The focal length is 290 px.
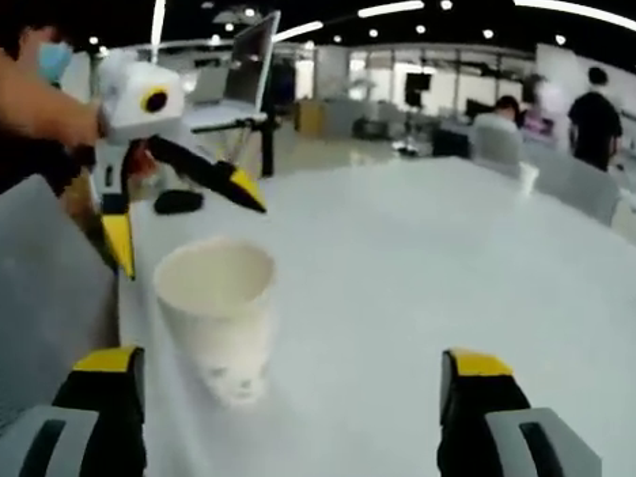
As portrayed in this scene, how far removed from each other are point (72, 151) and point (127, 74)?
10.3 centimetres

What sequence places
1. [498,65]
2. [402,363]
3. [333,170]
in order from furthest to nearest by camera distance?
[498,65]
[333,170]
[402,363]

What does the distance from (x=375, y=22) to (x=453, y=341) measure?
6.362 m

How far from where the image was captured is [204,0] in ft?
11.062

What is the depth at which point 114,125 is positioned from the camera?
0.594 feet

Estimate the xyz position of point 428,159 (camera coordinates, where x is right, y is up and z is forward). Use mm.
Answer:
(418, 288, 996)

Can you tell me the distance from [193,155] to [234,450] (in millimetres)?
251

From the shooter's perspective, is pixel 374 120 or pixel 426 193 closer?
pixel 426 193

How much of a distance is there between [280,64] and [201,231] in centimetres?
593.8

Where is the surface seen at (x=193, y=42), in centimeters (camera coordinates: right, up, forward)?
(-247.8, 404.6, 453.9)

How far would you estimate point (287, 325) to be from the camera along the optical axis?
0.887ft

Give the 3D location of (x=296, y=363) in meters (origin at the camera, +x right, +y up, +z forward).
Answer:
(-0.016, -0.107, 0.231)

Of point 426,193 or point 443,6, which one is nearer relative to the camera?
point 426,193

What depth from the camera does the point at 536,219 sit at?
1.862ft

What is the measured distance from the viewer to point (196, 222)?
1.461 ft

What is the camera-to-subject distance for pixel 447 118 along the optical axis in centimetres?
472.3

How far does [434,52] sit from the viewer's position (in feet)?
14.969

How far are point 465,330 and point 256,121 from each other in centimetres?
54.6

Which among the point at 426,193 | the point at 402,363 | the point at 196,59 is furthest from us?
the point at 196,59

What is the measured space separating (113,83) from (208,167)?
0.397 ft

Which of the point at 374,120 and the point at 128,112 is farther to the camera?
the point at 374,120

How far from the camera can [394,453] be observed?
0.159 meters

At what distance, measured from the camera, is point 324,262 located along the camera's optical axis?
0.371 m
